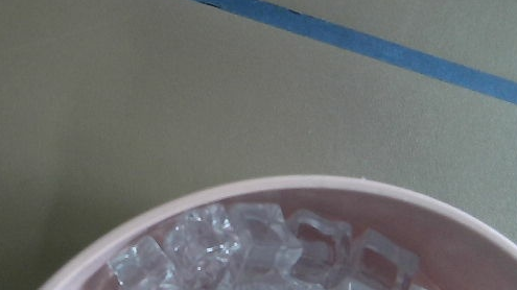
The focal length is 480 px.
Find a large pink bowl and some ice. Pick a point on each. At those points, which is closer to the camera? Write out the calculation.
Large pink bowl: at (478, 267), depth ~ 15.8 cm
Ice: at (382, 265), depth ~ 18.6 cm
Comparison: 15.8 < 18.6
Closer: large pink bowl
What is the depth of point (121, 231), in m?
0.13
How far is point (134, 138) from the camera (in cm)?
22.7
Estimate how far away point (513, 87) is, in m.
0.24
